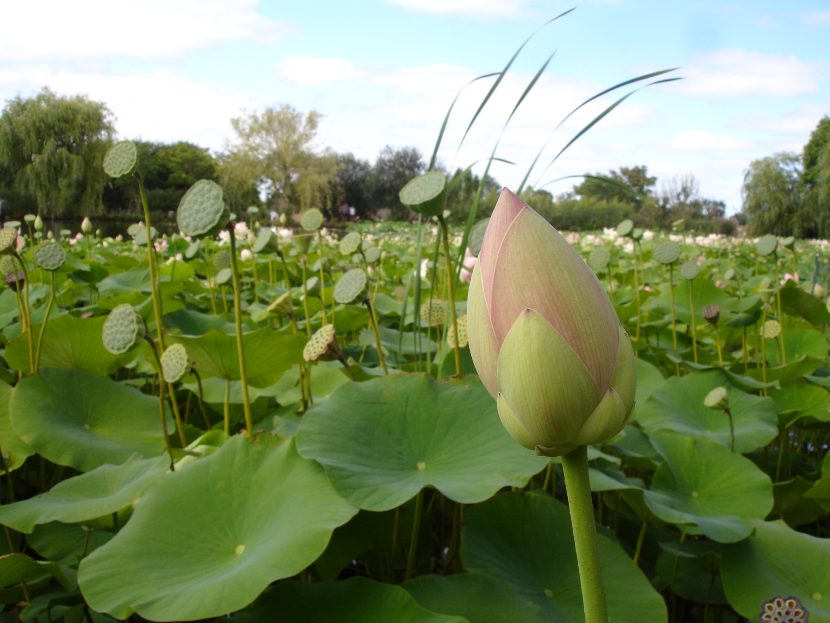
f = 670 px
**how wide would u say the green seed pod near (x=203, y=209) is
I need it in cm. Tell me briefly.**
The physical width of the green seed pod near (x=203, y=209) comes out to 9.2 cm.

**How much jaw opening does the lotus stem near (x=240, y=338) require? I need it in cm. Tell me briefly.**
The lotus stem near (x=240, y=338) measures 0.8 cm across.

